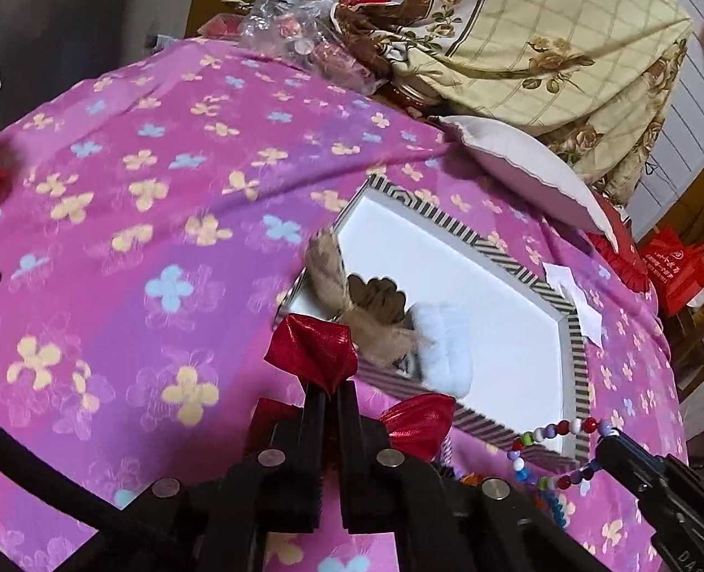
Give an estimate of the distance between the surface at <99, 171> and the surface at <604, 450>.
0.488 m
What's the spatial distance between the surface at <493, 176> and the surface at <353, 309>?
0.514 m
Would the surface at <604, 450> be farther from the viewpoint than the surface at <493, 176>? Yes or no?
no
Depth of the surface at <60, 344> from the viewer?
0.173 m
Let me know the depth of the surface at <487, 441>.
0.257 m
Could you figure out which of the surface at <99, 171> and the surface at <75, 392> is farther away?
the surface at <99, 171>
